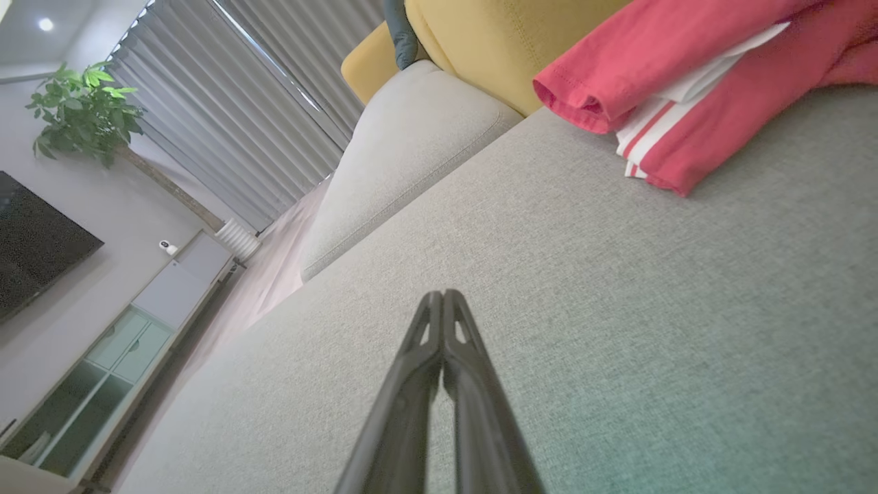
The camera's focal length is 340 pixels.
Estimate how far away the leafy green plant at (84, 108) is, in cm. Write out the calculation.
Real size ≈ 65.4 cm
Opposite edges: (82, 72), (87, 157)
Size in the image = √((87 - 82)² + (157 - 72)²) = 85 px
Distance = focal length · real size / size in the image = 340 · 65.4 / 85 = 261.6 cm
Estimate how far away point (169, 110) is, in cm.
327.9
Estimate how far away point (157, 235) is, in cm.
285.4
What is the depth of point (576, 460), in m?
0.135
